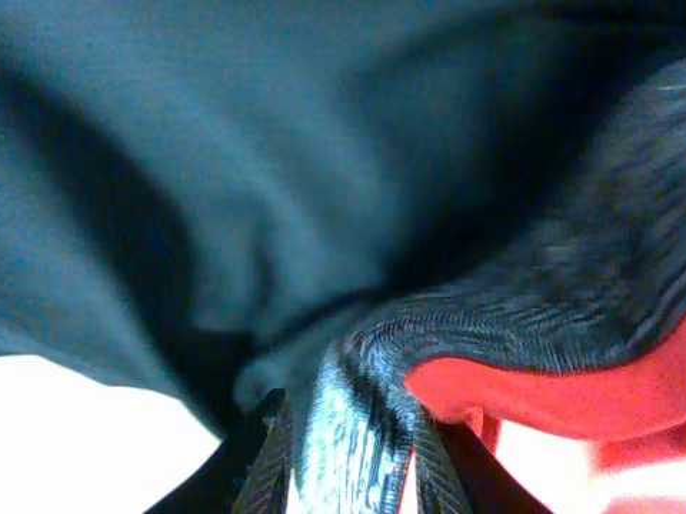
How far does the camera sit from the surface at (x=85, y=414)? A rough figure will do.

220 mm.

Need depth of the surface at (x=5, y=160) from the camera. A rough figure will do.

112 mm.

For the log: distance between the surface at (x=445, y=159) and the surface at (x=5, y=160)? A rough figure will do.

104 mm.

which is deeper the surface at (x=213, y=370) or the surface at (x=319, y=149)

The surface at (x=213, y=370).

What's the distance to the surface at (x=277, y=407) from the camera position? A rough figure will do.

82 mm.

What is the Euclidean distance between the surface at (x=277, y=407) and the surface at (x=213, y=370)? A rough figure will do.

52 mm.

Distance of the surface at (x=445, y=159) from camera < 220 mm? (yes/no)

Yes.

